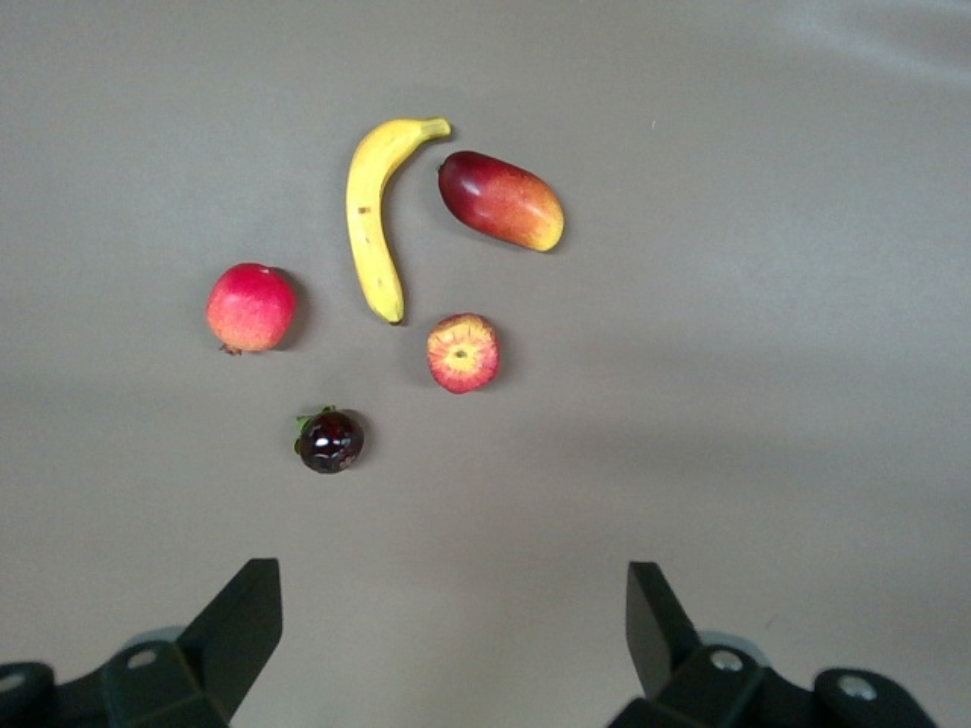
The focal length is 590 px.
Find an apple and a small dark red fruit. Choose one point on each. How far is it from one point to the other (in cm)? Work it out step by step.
Apple: pixel (463, 342), depth ~ 51.5 cm
Small dark red fruit: pixel (328, 443), depth ~ 54.7 cm
Difference across the image ~ 15.7 cm
Depth difference = 54.7 - 51.5 = 3.2 cm
Total distance = sqrt(difference across the image**2 + depth difference**2) = sqrt(15.7**2 + 3.2**2) = 16.0 cm
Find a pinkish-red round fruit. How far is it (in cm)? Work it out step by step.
Pixel: (251, 307)
Edge pixels: (231, 267), (271, 347)
Size in pixels = sqrt((271 - 231)**2 + (347 - 267)**2) = 89 px
Real size ~ 7.8 cm
Depth = focal length * real size / size in pixels = 590 * 7.8 / 89 = 51.7 cm
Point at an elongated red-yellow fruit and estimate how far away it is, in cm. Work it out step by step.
Pixel: (493, 196)
Edge pixels: (439, 177), (563, 222)
Size in pixels = sqrt((563 - 439)**2 + (222 - 177)**2) = 132 px
Real size ~ 11.6 cm
Depth = focal length * real size / size in pixels = 590 * 11.6 / 132 = 51.8 cm
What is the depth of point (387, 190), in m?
0.557
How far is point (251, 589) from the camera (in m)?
0.132
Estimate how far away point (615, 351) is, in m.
0.580
